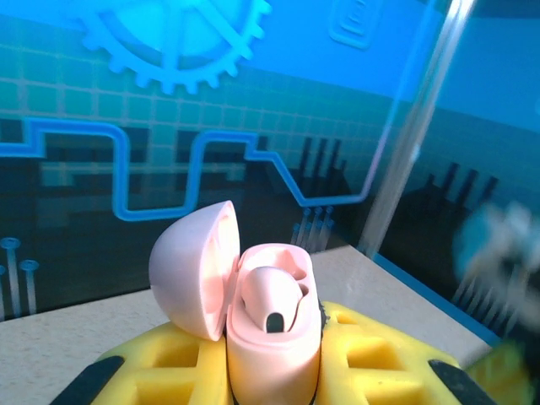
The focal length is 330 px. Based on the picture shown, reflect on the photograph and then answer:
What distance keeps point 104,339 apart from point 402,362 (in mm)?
522

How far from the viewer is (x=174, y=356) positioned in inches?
2.69

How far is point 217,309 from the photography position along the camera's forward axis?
0.07 metres

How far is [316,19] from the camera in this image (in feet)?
1.82

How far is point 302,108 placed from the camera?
2.028ft

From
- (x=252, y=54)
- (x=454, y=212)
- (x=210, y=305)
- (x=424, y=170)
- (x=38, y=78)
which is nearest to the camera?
(x=210, y=305)

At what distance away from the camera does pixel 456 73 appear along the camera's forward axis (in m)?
0.73

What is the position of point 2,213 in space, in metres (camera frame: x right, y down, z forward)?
(-0.343, 0.014, 0.416)

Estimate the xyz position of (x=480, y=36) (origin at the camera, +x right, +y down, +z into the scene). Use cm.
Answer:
(44.7, -35.1, 69.0)

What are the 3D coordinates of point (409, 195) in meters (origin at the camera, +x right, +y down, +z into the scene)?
(0.361, -0.017, 0.845)

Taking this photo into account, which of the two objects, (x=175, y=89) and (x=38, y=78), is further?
(x=175, y=89)

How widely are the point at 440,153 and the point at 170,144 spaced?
2.032 feet

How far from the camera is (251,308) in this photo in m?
0.07

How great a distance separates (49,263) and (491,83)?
0.88 meters

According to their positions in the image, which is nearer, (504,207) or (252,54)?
(252,54)

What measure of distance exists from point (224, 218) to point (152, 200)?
476 millimetres

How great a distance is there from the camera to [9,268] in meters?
0.45

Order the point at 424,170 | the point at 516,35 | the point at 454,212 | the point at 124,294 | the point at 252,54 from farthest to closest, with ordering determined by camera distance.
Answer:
the point at 424,170 → the point at 454,212 → the point at 516,35 → the point at 124,294 → the point at 252,54

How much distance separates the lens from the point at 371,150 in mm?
788

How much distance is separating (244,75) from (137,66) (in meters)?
0.16

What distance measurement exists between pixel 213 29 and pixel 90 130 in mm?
221

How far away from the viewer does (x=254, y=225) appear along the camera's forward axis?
678mm

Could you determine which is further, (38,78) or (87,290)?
(87,290)
